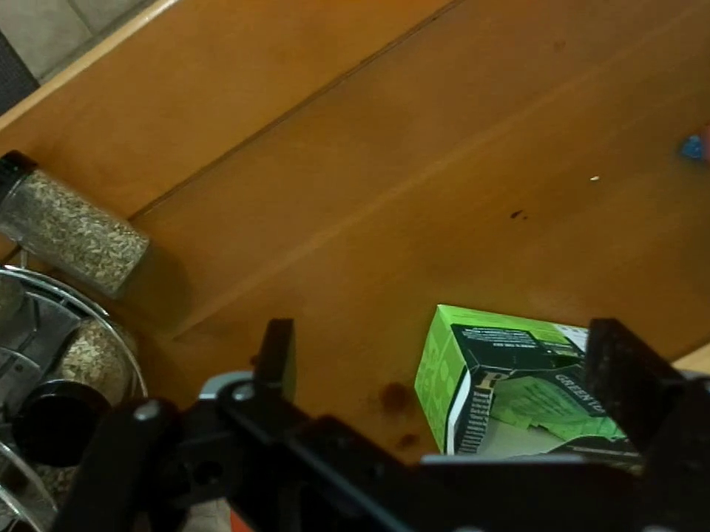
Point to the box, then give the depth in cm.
(499, 346), 33 centimeters
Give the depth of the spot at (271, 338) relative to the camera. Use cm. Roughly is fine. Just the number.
14
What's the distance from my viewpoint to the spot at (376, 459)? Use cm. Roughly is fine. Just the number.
9
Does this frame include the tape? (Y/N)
N
